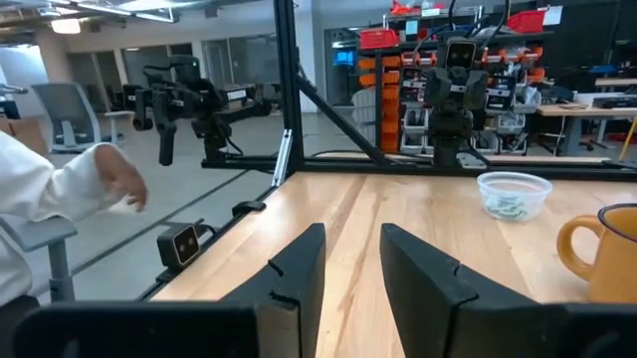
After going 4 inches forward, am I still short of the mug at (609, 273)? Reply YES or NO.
YES
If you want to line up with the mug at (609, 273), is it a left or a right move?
right
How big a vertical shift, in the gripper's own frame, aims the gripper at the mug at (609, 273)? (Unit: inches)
down 5.0
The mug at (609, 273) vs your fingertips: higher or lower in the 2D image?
lower
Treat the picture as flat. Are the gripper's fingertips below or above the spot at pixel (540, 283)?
above
